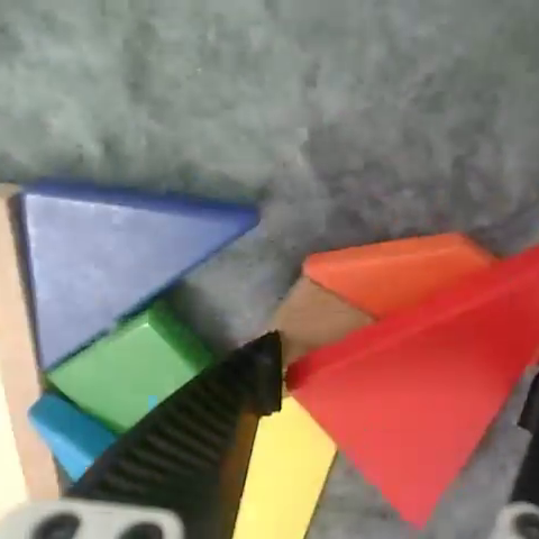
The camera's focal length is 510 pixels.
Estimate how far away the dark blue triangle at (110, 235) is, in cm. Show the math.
True span ≈ 2.9 cm
Edge pixels: (74, 184), (153, 295)
Span in the image = sqrt((153 - 74)^2 + (295 - 184)^2) = 136 px
Depth = focal length * true span / span in the image = 510 * 2.9 / 136 = 10.9 cm
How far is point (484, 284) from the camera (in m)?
0.106
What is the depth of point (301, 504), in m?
0.145
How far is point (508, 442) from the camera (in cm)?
13.8
